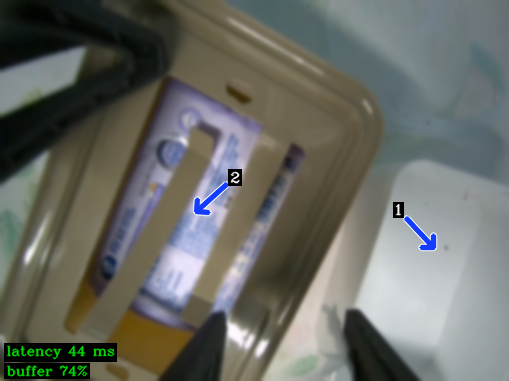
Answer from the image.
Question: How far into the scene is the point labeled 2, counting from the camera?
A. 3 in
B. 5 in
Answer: B.

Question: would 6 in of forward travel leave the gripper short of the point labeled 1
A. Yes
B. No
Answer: B.

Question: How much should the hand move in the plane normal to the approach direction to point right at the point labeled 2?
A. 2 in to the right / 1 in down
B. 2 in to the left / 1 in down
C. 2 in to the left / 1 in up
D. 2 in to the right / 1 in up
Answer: C.

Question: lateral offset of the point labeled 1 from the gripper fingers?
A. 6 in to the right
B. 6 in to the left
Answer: A.

